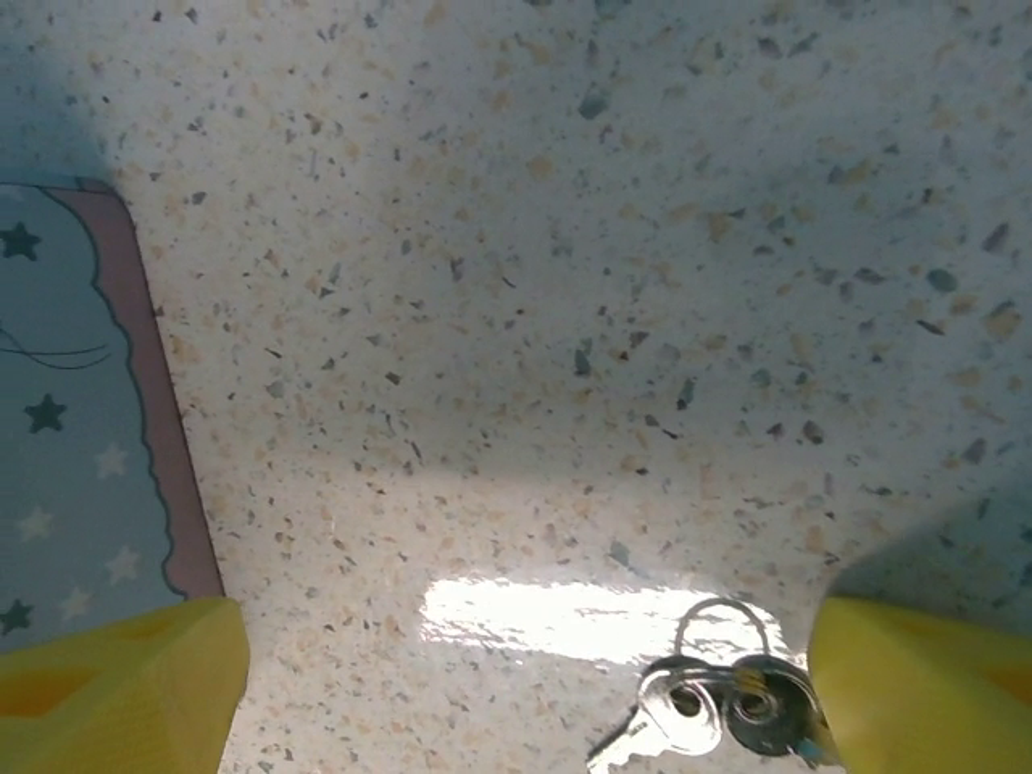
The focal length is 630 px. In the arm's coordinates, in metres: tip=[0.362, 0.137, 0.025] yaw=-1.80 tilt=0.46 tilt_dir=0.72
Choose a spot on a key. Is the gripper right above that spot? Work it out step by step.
Key: pixel (684, 724)
Going straight down, the gripper lands at: (561, 580)
Gap right in the picture ≈ 0.022 m
Gap up in the picture ≈ -0.023 m
Picture right, in the arm's axes = (cos(yaw), sin(yaw)) = (cos(-1.80), sin(-1.80)) = (-0.227, -0.974)
Picture up, in the arm's axes = (-sin(yaw), cos(yaw)) = (0.974, -0.227)
Move = gap right * picture right + gap up * picture up = 0.022 * (-0.227, -0.974) + (-0.023) * (0.974, -0.227) = (-0.027, -0.016) m
New position = tip + move = (0.362, 0.137) + (-0.027, -0.016) = (0.335, 0.121) m
Length of the move = sqrt((-0.027)^2 + (-0.016)^2) = 0.031 m
Lined up (within 0.02 m)? 0.031 >= 0.02, so no
